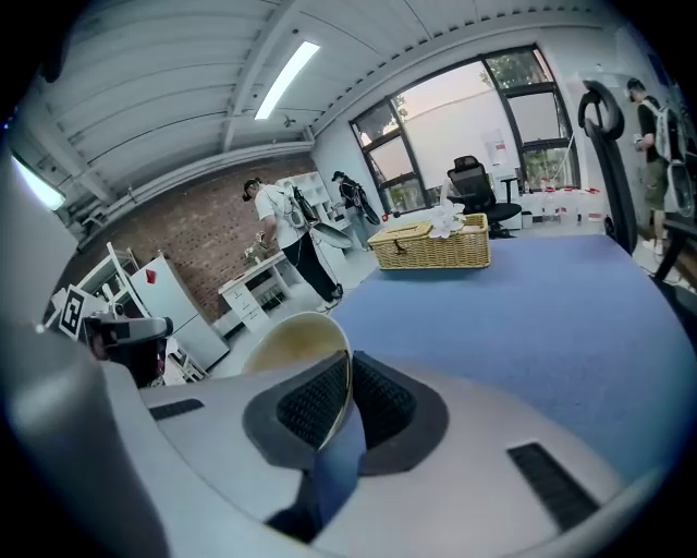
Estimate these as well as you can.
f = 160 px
Prompt: i need the depth for pixel (x=326, y=149)
[A] 1.63 meters
[B] 0.45 meters
[C] 0.86 meters
[D] 3.09 meters
Response: [D]

Prompt: what is distance between pixel (x=286, y=313) and pixel (x=315, y=169)
[A] 3.21 meters
[B] 6.31 meters
Response: [A]

Prompt: I'd like the distance from the camera to pixel (x=242, y=204).
[A] 0.81 meters
[B] 0.47 meters
[C] 2.41 meters
[D] 1.40 meters
Response: [C]

Prompt: Guess how far pixel (x=315, y=169) is from the lens.
[A] 1.77 meters
[B] 0.93 meters
[C] 3.40 meters
Response: [C]

Prompt: Pixel (x=416, y=340) — depth?
[A] 0.24 meters
[B] 0.50 meters
[C] 1.03 meters
[D] 2.13 meters
Response: [A]

